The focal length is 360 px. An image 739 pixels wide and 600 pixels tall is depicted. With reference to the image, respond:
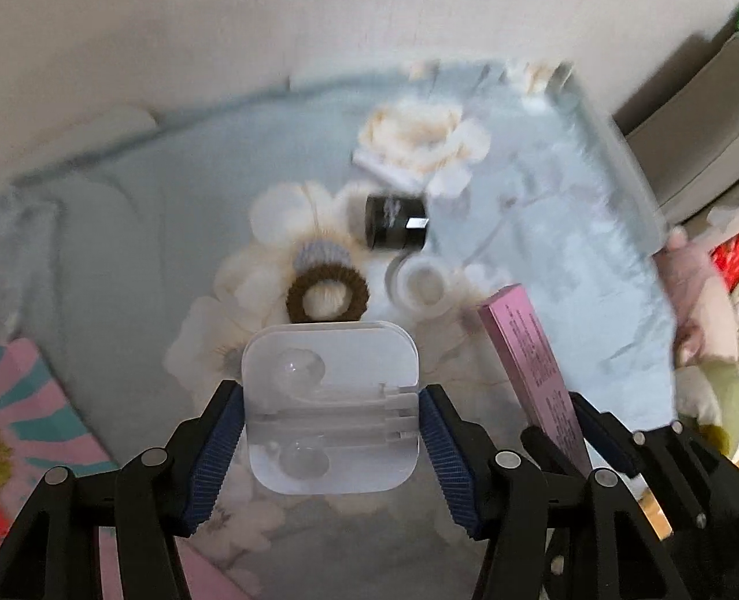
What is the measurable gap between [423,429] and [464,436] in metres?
0.030

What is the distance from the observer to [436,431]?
0.336 feet

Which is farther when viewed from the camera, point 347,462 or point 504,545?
point 347,462

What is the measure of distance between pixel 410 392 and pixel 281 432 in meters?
0.050

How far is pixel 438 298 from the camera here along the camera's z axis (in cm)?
24.4

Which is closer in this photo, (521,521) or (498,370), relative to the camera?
(521,521)

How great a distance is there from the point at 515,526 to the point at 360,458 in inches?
2.98

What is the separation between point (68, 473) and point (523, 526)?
104 millimetres

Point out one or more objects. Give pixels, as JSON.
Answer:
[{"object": "small dark jar", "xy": [395, 222]}, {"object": "brown fuzzy hair tie", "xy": [326, 292]}, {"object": "clear square plastic case", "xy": [329, 404]}]

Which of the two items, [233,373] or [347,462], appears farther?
[233,373]

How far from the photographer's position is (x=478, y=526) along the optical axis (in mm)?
64

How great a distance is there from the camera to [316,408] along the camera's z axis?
12.2 cm

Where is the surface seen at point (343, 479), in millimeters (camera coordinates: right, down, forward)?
(-9, 67, 121)

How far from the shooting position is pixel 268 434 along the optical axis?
11.8 centimetres

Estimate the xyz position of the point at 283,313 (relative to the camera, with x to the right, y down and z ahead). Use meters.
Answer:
(-0.058, 0.009, 0.238)

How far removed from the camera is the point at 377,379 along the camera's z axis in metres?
0.127

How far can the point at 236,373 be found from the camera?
8.78 inches

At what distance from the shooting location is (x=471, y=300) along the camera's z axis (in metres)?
0.249
